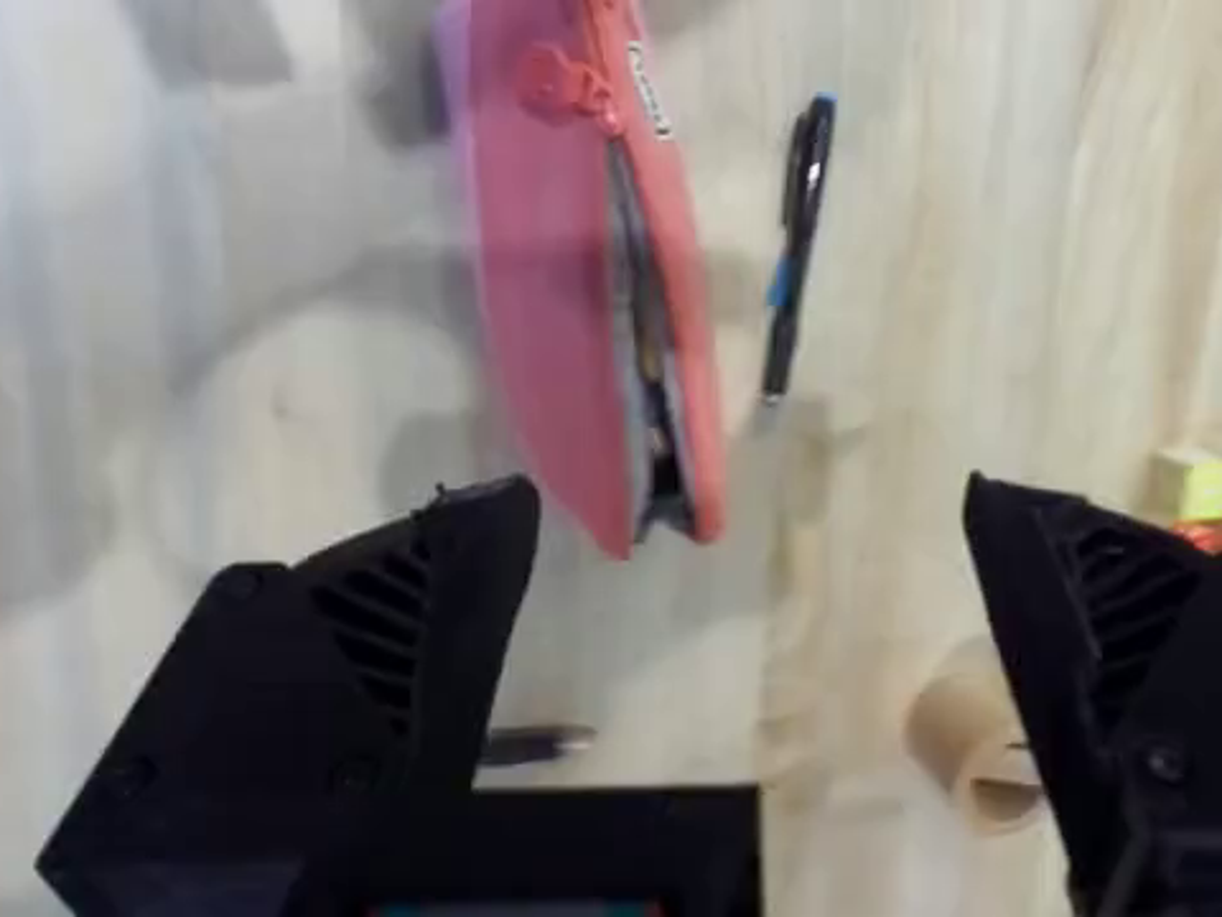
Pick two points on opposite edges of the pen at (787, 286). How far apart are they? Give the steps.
True span ≈ 13.2 cm
Edges: (768, 400), (819, 96)
Span in pixels = √((819 - 768)² + (400 - 96)²) = 308 px
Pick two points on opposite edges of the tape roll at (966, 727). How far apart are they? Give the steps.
True span ≈ 8.1 cm
Edges: (942, 671), (999, 831)
Span in pixels = √((999 - 942)² + (831 - 671)²) = 170 px
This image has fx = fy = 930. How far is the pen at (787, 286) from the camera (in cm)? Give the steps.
Depth = focal length · true span / span in pixels = 930 · 13.2 / 308 = 39.9 cm
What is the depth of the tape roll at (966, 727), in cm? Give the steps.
Depth = focal length · true span / span in pixels = 930 · 8.1 / 170 = 44.3 cm
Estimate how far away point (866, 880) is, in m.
0.510
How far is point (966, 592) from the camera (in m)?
0.482
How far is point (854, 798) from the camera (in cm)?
49.5
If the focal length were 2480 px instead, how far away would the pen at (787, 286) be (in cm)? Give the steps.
Depth = focal length · true span / span in pixels = 2480 · 13.2 / 308 = 106.3 cm
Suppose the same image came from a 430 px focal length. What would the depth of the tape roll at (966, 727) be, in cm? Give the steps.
Depth = focal length · true span / span in pixels = 430 · 8.1 / 170 = 20.5 cm
